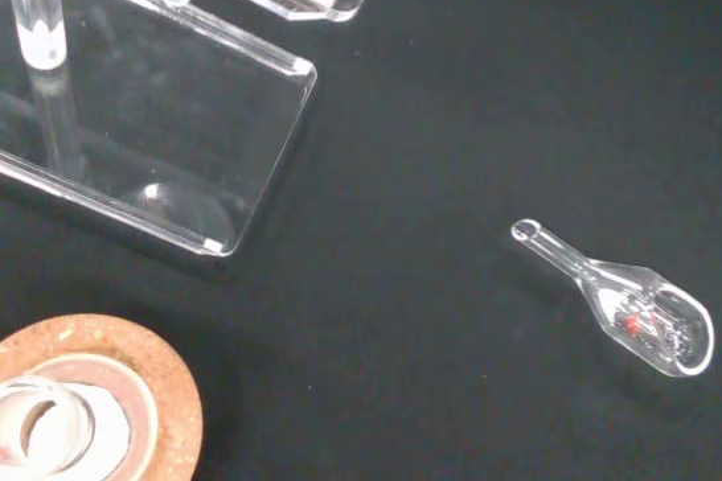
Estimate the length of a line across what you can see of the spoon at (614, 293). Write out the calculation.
Actual span ~ 11.0 cm
Edges: (512, 225), (712, 358)
Span in pixels = sqrt((712 - 512)**2 + (358 - 225)**2) = 240 px
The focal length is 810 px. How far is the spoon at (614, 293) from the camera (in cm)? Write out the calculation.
Depth = focal length * actual span / span in pixels = 810 * 11.0 / 240 = 37.1 cm
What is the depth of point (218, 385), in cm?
31.3
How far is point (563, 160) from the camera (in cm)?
40.0
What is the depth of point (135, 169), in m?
0.327
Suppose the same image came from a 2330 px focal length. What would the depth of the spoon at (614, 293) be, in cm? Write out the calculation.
Depth = focal length * actual span / span in pixels = 2330 * 11.0 / 240 = 106.8 cm
